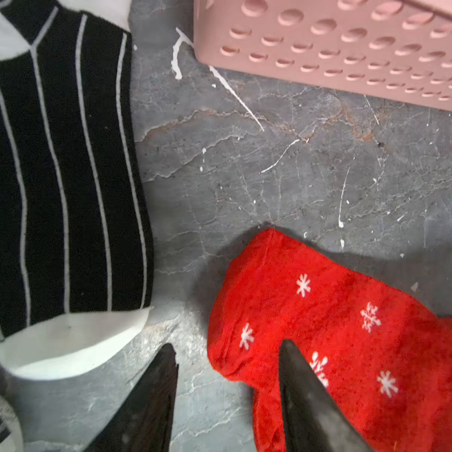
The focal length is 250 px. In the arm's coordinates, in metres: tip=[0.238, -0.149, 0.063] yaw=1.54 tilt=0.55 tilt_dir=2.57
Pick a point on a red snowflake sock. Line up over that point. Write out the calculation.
Red snowflake sock: at (428, 390)
Where the gripper would land: (205, 317)
Offset right in the picture ≈ 0.121 m
Offset up in the picture ≈ -0.041 m
Picture right, in the arm's axes = (cos(yaw), sin(yaw)) = (cos(1.54), sin(1.54)) = (0.031, 1.000)
Picture up, in the arm's axes = (-sin(yaw), cos(yaw)) = (-1.000, 0.031)
Move = offset right * picture right + offset up * picture up = 0.121 * (0.031, 1.000) + (-0.041) * (-1.000, 0.031) = (0.045, 0.120) m
Target = tip + move = (0.238, -0.149) + (0.045, 0.120) = (0.283, -0.029) m
Distance to move = sqrt(0.045^2 + 0.120^2) = 0.128 m
Already lined up (within 0.02 m)? 0.128 >= 0.02, so no
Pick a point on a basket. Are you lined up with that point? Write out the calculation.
Basket: at (450, 55)
Where the gripper would land: (205, 317)
Offset right in the picture ≈ 0.107 m
Offset up in the picture ≈ 0.120 m
Picture right, in the arm's axes = (cos(yaw), sin(yaw)) = (cos(1.54), sin(1.54)) = (0.031, 1.000)
Picture up, in the arm's axes = (-sin(yaw), cos(yaw)) = (-1.000, 0.031)
Move = offset right * picture right + offset up * picture up = 0.107 * (0.031, 1.000) + 0.120 * (-1.000, 0.031) = (-0.117, 0.111) m
Target = tip + move = (0.238, -0.149) + (-0.117, 0.111) = (0.121, -0.038) m
Distance to move = sqrt((-0.117)^2 + 0.111^2) = 0.161 m
Lined up (within 0.02 m)? 0.161 >= 0.02, so no
